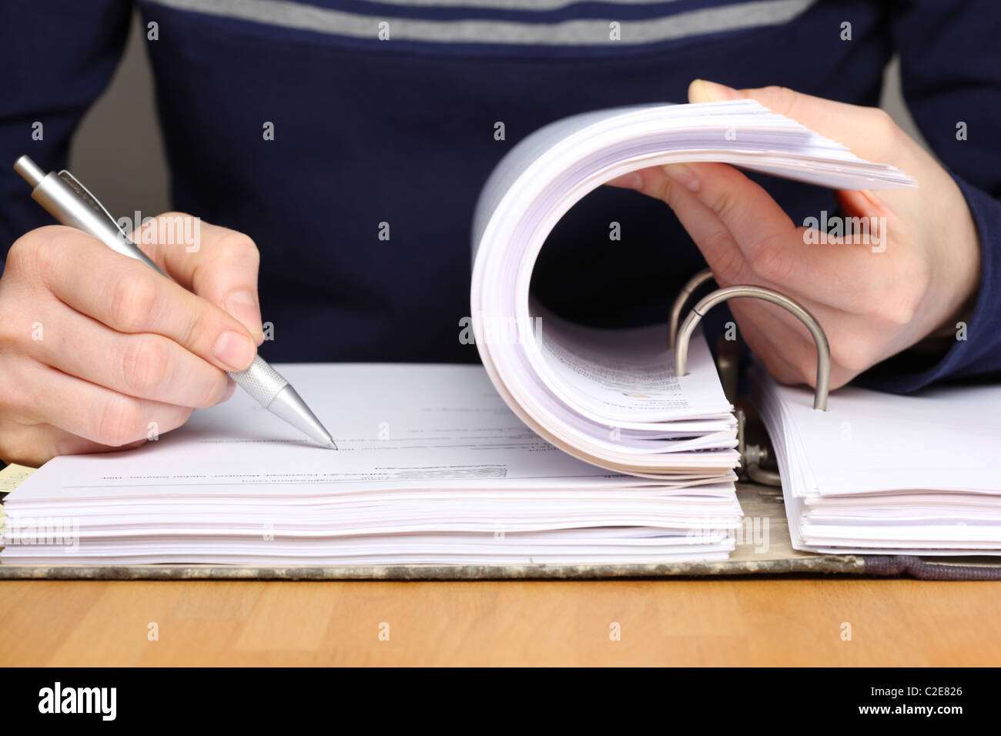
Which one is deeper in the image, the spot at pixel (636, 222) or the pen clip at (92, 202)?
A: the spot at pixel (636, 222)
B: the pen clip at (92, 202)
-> A
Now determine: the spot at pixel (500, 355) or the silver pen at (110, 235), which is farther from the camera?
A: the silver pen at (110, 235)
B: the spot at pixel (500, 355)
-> A
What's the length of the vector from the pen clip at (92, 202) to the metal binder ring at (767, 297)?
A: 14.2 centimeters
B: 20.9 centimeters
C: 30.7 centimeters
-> B
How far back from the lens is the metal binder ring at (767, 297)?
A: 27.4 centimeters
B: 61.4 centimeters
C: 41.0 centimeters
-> C
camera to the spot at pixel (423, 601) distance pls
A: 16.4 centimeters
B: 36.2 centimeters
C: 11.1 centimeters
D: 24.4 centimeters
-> B
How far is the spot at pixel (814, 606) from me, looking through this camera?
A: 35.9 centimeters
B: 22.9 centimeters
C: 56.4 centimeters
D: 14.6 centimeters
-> A
